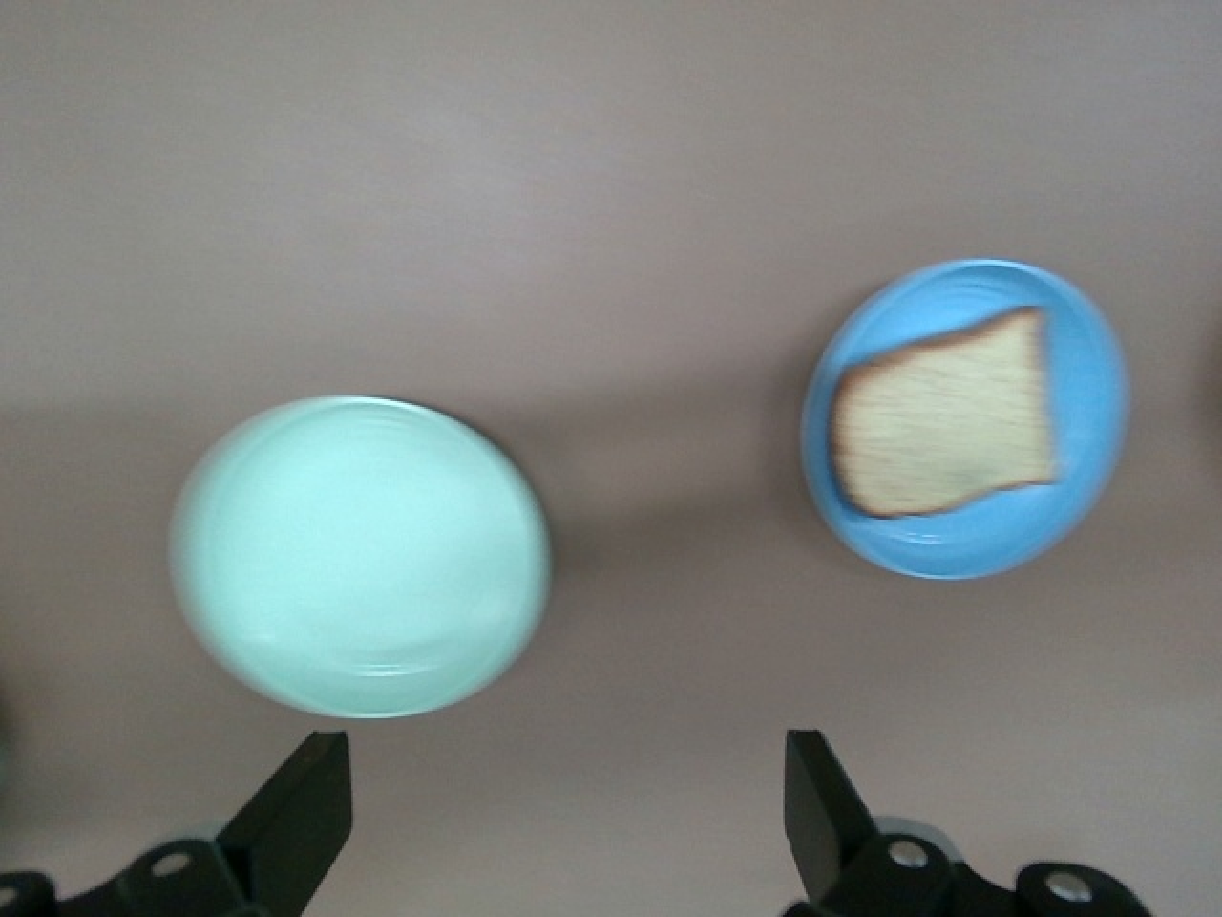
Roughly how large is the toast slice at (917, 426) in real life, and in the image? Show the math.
Real span: about 14.2 cm
Opposite edges: (831, 450), (1046, 391)
Apparent span = sqrt((1046 - 831)^2 + (450 - 391)^2) = 223 px
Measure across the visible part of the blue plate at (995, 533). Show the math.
Real span: about 20.1 cm
Opposite edges: (964, 260), (964, 577)
Apparent span = 577 - 260 = 317 px
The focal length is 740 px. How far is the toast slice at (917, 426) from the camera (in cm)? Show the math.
Depth = focal length * real span / apparent span = 740 * 14.2 / 223 = 47.1 cm
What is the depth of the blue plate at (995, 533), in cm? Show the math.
Depth = focal length * real span / apparent span = 740 * 20.1 / 317 = 46.9 cm
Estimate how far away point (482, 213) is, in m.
0.404
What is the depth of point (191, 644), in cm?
44.4
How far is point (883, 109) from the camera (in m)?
0.420
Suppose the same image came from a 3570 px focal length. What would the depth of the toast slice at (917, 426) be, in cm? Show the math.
Depth = focal length * real span / apparent span = 3570 * 14.2 / 223 = 227.3 cm
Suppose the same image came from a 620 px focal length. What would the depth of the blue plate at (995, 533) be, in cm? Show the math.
Depth = focal length * real span / apparent span = 620 * 20.1 / 317 = 39.3 cm
